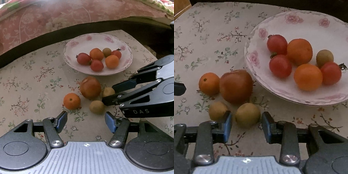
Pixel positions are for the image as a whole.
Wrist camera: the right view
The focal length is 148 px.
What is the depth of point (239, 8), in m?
0.340
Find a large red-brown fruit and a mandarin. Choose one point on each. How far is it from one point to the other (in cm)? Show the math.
Large red-brown fruit: pixel (236, 85), depth ~ 16.9 cm
Mandarin: pixel (209, 83), depth ~ 19.4 cm
Difference in the image plane ~ 3.9 cm
Depth difference = 19.4 - 16.9 = 2.5 cm
Total distance = sqrt(difference in the image plane**2 + depth difference**2) = sqrt(3.9**2 + 2.5**2) = 4.6 cm
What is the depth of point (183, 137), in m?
0.081
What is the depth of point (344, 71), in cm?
17.4
